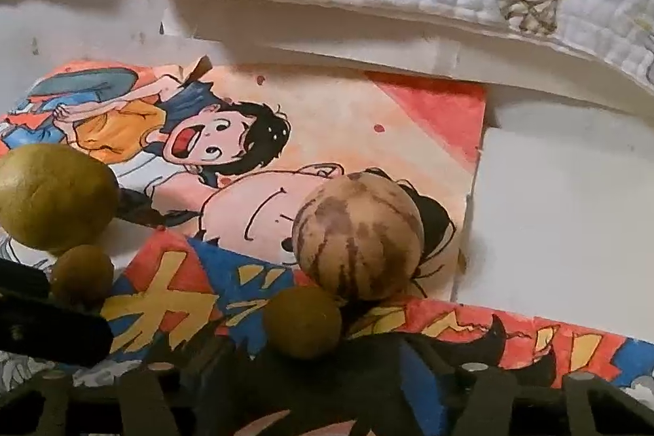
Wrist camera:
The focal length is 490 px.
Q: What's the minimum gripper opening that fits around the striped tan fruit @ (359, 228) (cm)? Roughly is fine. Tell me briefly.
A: The true width of the striped tan fruit @ (359, 228) is 5 centimetres.
